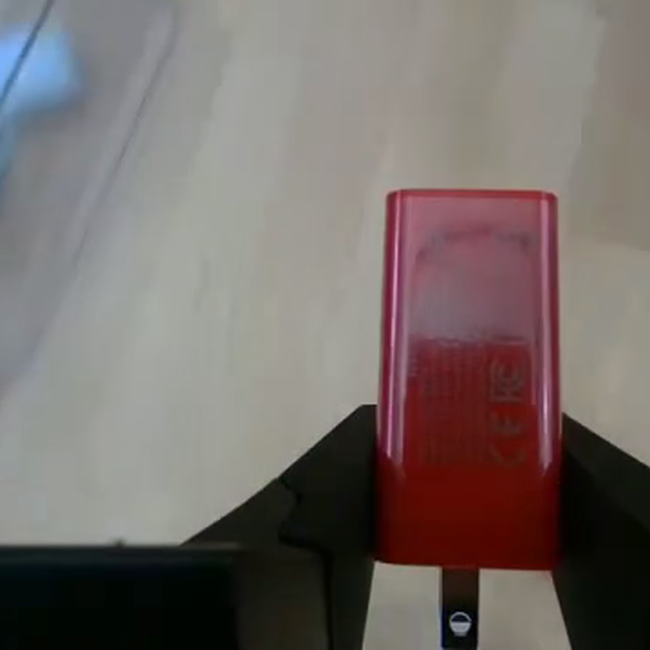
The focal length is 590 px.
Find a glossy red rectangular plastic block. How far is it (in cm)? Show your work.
Location: (468, 369)
Opposite edges: (469, 190), (469, 567)
Span in the image = 567 - 190 = 377 px
Physical span ≈ 5.5 cm
Depth = focal length * physical span / span in the image = 590 * 5.5 / 377 = 8.6 cm
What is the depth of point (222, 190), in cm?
29.1
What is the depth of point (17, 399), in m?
0.271
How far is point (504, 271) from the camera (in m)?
0.087
